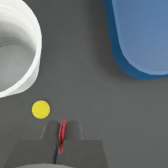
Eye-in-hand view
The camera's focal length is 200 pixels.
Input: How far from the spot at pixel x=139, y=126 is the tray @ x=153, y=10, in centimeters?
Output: I'd say 13.4 centimeters.
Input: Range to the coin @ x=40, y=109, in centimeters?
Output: 20.6 centimeters.
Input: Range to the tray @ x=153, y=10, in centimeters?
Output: Around 23.5 centimeters.
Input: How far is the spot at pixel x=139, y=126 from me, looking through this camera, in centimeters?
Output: 21.7 centimeters, roughly.
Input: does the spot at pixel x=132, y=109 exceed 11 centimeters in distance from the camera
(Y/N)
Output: Y
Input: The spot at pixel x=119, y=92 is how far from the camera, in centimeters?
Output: It's 22.0 centimeters away.
